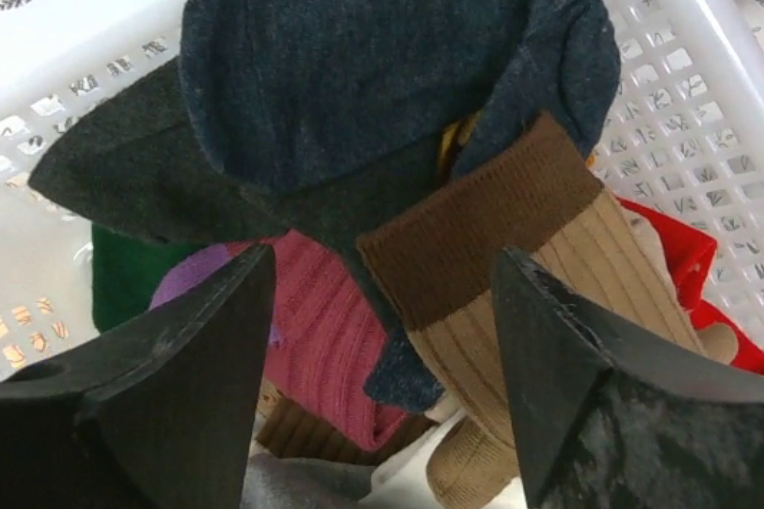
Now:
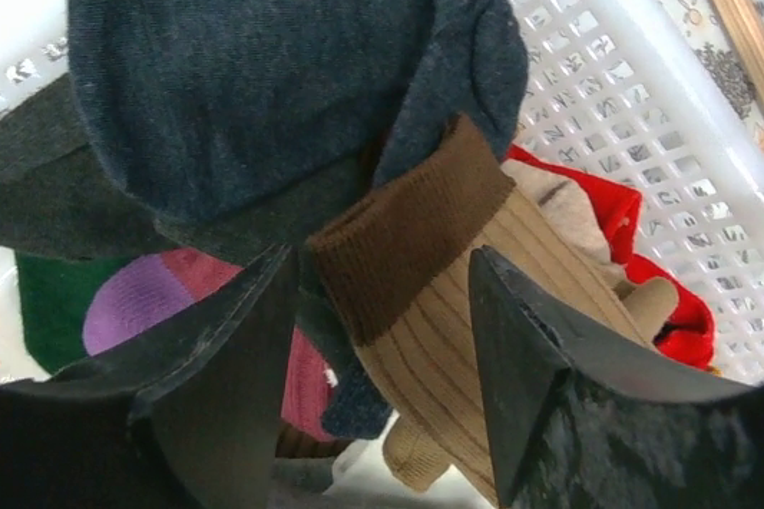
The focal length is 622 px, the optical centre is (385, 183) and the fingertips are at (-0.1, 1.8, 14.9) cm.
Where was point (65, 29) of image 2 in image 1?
[172, 28]
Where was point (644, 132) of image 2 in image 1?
[726, 178]
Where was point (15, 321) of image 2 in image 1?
[85, 295]
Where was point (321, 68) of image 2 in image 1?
[406, 62]
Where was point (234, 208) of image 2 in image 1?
[311, 186]
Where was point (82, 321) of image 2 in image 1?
[148, 302]
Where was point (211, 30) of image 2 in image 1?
[307, 29]
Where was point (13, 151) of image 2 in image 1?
[120, 126]
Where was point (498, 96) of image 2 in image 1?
[585, 102]
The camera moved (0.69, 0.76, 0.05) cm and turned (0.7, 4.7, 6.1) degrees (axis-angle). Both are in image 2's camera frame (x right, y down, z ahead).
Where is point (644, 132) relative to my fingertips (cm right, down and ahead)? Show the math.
Match in image 1: (726, 178)
Lens distortion: small
Without the rotation = (726, 178) rotated by (-0.7, -4.7, -6.1) degrees = (660, 154)
Shift in y = 154 − 132 = 22 px
Pixels from centre = 154 − 183 = -29 px
Depth = (focal length × move down − pixels from centre × move ahead) / shift = (622 × 0.76 − (-29) × 0.05) / 22 = (472.72 − (-1.45)) / 22 = 474.17 / 22 = 21.6 cm
Right of the camera = (x − centre x) × depth / focal length = (644 − 385) × 21.6 / 622 = 9.0 cm
Down from the camera = (y − centre y) × depth / focal length = (132 − 183) × 21.6 / 622 = -1.8 cm
Offset = (right, down, depth) − fingertips = (9.0, -1.8, 21.6) − (-0.1, 1.8, 14.9) = (9.1, -3.6, 6.7) cm
Between the fingers? no
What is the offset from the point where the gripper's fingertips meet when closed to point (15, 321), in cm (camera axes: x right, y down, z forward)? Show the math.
Match in image 1: (85, 295)
Lens distortion: small
Without the rotation = (85, 295) rotated by (-0.7, -4.7, -6.1) degrees = (34, 343)
Shift in y = 343 − 321 = 22 px
Pixels from centre = 343 − 183 = 160 px
Depth = (focal length × move down − pixels from centre × move ahead) / shift = (622 × 0.76 − 160 × 0.05) / 22 = (472.72 − 8) / 22 = 464.72 / 22 = 21.1 cm
Right of the camera = (x − centre x) × depth / focal length = (15 − 385) × 21.1 / 622 = -12.6 cm
Down from the camera = (y − centre y) × depth / focal length = (321 − 183) × 21.1 / 622 = 4.7 cm
Offset = (right, down, depth) − fingertips = (-12.6, 4.7, 21.1) − (-0.1, 1.8, 14.9) = (-12.5, 2.9, 6.2) cm
Between the fingers? no
